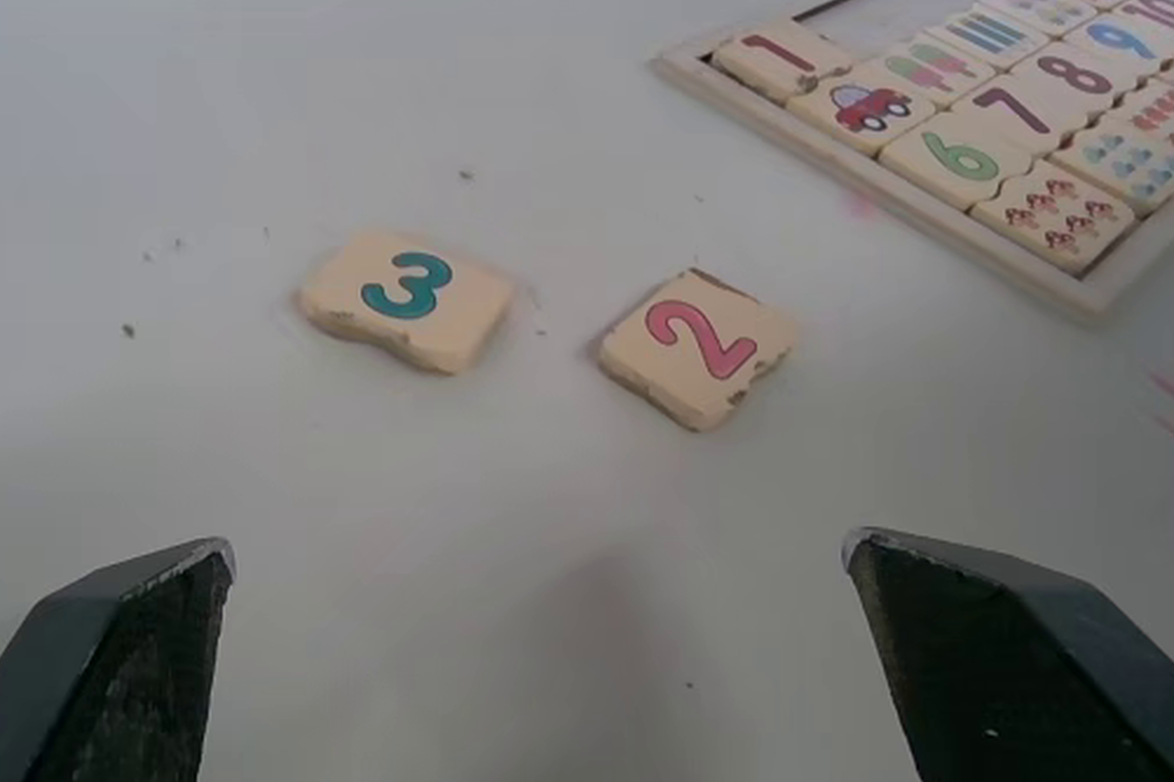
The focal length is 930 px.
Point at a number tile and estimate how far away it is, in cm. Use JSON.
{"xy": [704, 340], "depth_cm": 17.5}
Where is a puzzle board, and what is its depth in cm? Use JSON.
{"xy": [990, 83], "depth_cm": 25.2}
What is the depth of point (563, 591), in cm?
14.1
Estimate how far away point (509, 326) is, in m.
0.177
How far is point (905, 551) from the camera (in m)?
0.090
